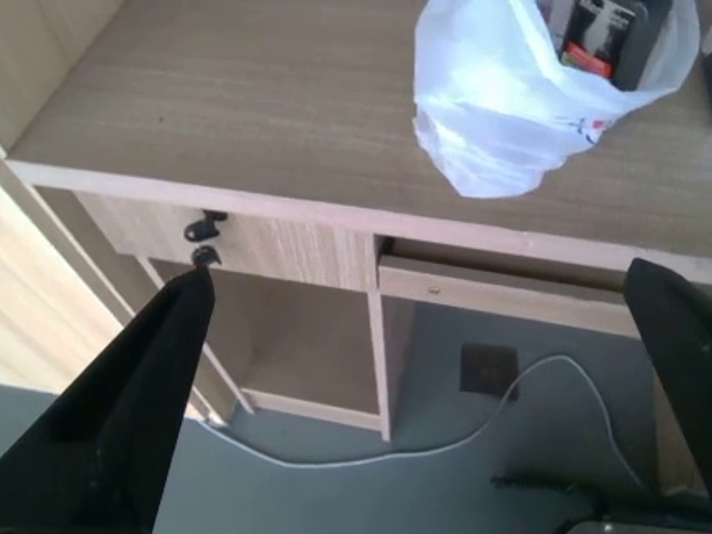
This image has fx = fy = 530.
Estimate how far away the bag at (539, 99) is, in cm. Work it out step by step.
True size ≈ 17.0 cm
Endpoints: (414, 99), (657, 99)
Size in pixels = 657 - 414 = 243 px
Distance from the camera = focal length · true size / size in pixels = 530 · 17.0 / 243 = 37.1 cm
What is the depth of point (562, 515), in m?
0.971
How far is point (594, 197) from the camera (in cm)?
41.5
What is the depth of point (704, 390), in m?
0.100
